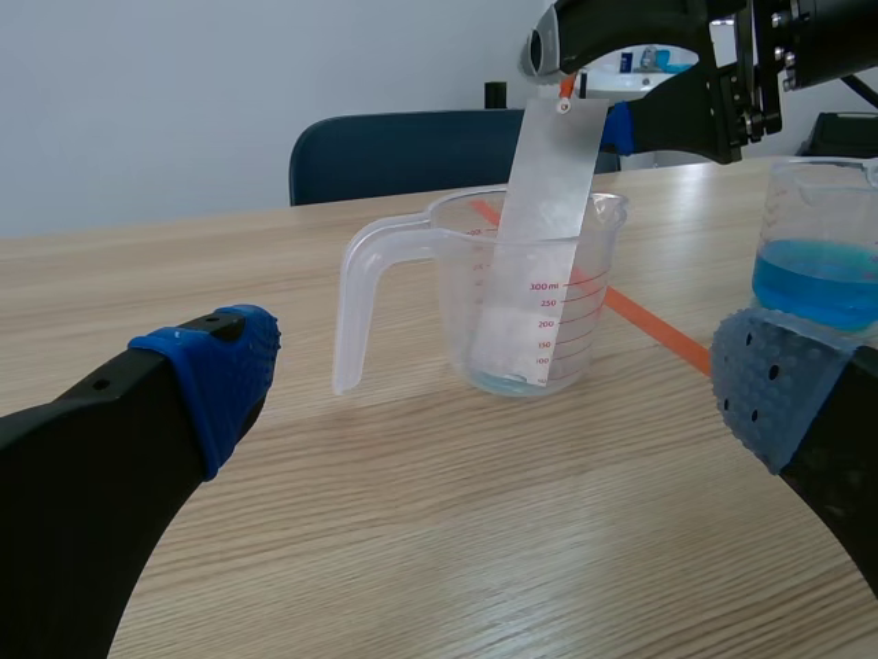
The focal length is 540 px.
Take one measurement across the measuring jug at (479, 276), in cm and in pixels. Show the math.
True size ~ 10.7 cm
Edge pixels: (478, 385), (481, 189)
Size in the image = sqrt((481 - 478)**2 + (385 - 189)**2) = 196 px
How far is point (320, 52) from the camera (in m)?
1.331
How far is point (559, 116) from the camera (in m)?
0.282
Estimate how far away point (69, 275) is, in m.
0.433
